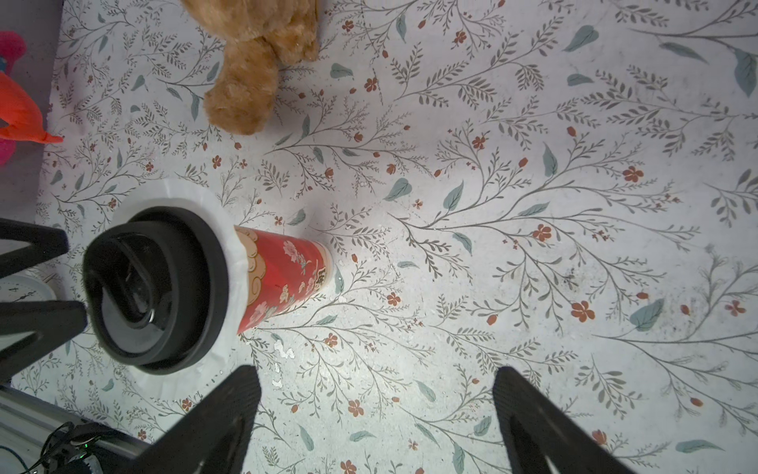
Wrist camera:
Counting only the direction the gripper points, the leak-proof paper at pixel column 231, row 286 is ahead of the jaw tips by 6.0 cm.
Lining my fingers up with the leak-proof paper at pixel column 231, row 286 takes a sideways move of 8.4 cm left.
